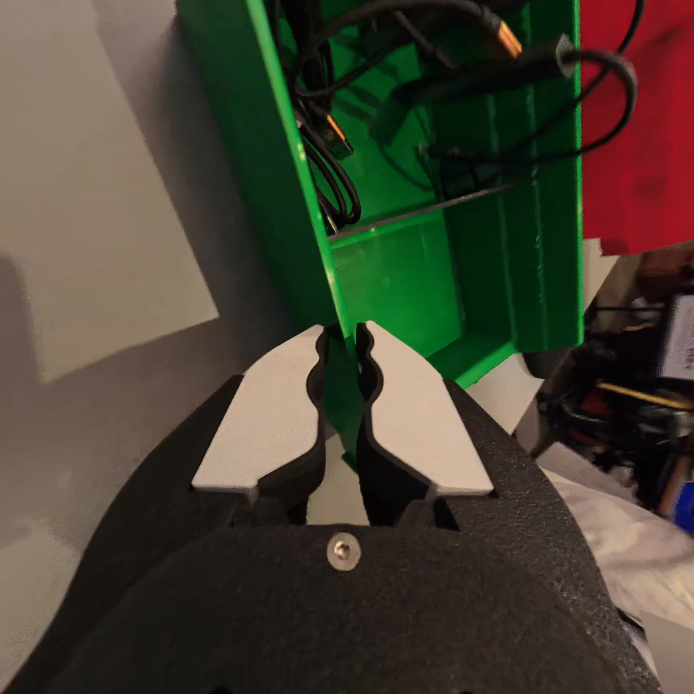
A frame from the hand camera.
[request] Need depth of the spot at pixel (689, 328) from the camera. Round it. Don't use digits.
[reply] sixty-five centimetres
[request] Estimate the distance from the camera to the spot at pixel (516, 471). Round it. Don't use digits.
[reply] seven centimetres
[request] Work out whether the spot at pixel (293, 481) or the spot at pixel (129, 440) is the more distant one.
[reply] the spot at pixel (129, 440)
